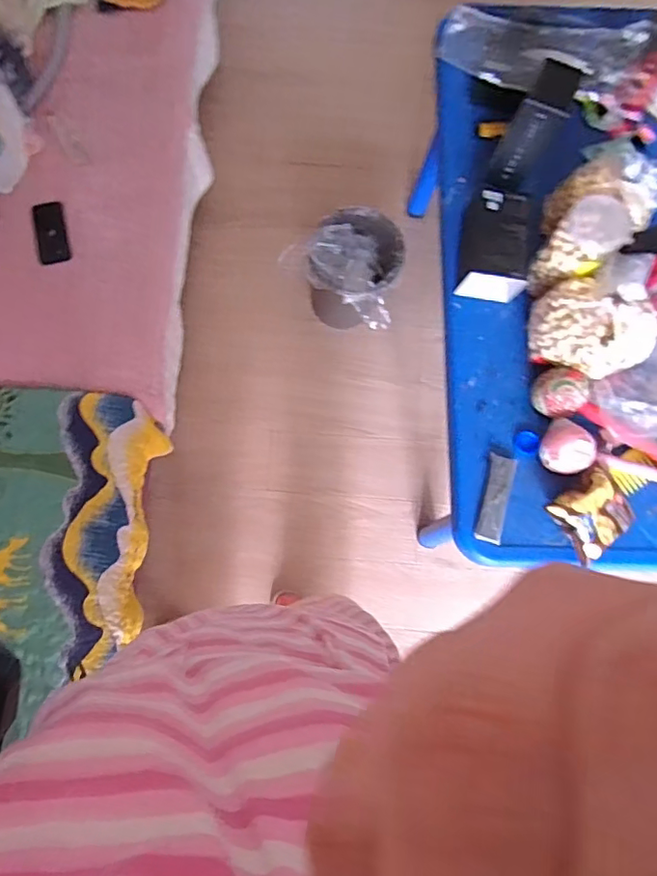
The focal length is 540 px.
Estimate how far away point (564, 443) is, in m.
0.894
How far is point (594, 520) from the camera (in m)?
0.875
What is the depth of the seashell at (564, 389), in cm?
92.9
